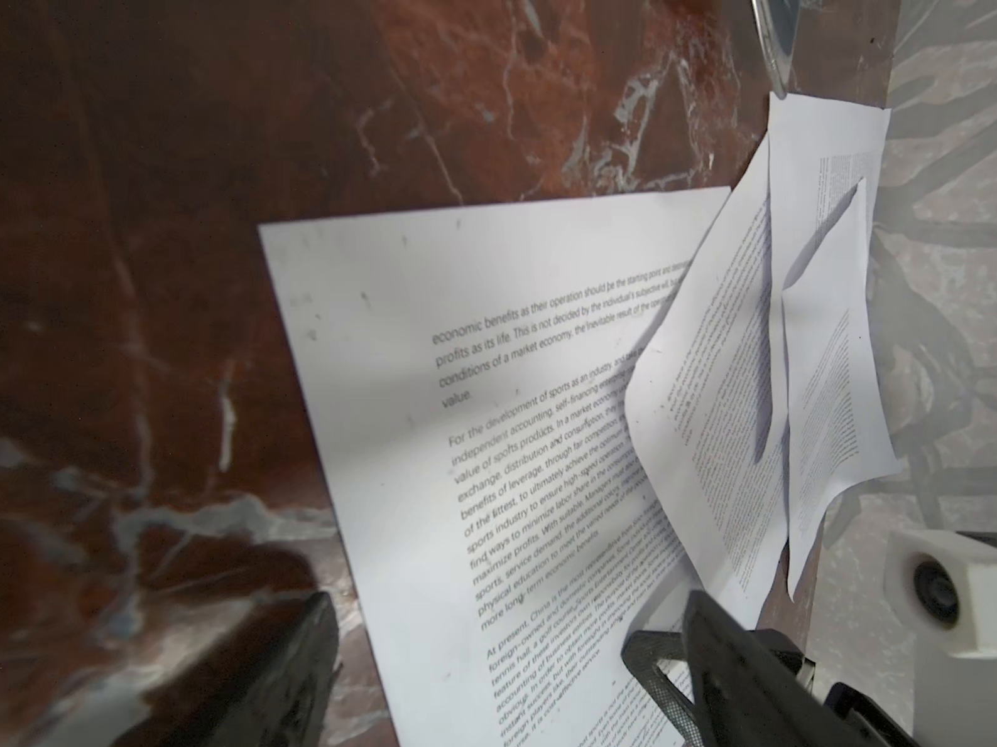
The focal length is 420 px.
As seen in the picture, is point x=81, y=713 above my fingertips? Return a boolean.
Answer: False.
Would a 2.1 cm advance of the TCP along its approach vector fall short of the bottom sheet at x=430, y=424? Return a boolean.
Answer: True
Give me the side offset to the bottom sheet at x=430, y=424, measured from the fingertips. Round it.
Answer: Left: 2 cm.
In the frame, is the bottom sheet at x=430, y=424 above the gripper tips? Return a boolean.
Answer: True.
